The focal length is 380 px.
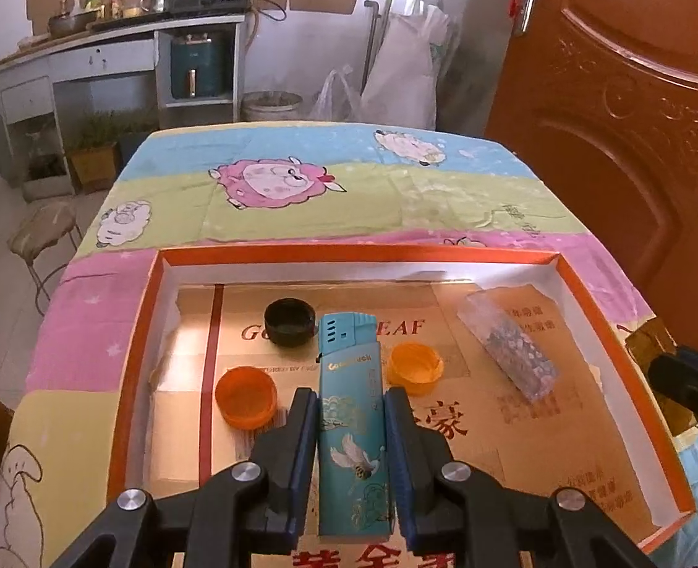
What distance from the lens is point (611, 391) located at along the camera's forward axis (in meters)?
0.211

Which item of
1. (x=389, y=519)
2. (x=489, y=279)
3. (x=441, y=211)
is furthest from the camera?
(x=441, y=211)

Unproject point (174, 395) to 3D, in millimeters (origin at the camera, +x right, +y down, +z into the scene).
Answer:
(-93, 58, 180)

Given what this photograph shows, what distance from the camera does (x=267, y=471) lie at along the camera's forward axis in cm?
7.6

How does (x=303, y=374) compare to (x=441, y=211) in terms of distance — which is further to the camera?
(x=441, y=211)

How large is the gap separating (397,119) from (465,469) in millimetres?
1392

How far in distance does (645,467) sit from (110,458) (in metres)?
0.299

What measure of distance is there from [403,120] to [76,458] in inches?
54.39

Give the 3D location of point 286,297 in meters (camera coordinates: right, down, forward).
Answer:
(-0.041, 0.009, 0.245)

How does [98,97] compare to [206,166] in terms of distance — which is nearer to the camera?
[206,166]

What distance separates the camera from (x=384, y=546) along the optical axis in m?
0.141

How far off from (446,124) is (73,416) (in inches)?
62.90

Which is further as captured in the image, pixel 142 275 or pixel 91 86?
pixel 91 86

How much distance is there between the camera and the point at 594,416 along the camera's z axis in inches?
7.91

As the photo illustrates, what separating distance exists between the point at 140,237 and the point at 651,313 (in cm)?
48.7

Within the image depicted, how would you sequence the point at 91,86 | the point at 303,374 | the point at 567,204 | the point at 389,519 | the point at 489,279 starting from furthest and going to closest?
the point at 91,86 > the point at 567,204 > the point at 489,279 > the point at 303,374 > the point at 389,519

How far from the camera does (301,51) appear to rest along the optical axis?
1.618 m

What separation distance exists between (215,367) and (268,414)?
48mm

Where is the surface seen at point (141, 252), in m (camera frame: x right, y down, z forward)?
(-0.161, -0.026, 0.263)

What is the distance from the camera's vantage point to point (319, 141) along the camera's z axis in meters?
0.449

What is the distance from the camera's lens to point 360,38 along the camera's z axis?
1.638 meters

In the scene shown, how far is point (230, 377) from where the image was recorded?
0.177m

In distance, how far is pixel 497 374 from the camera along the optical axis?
0.713 ft
